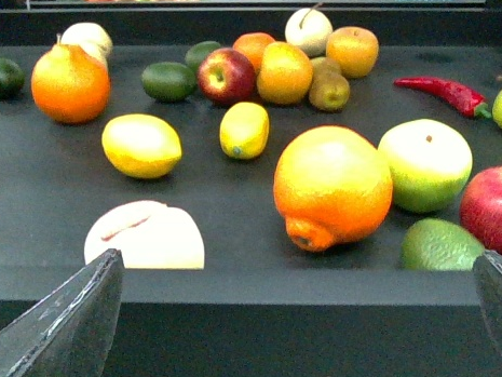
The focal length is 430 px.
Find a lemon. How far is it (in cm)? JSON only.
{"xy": [141, 145], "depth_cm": 42.4}
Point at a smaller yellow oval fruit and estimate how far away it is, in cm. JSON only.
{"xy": [245, 130], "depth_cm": 47.0}
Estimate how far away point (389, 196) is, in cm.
32.9
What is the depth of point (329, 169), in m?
0.31
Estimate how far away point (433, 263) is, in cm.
26.7
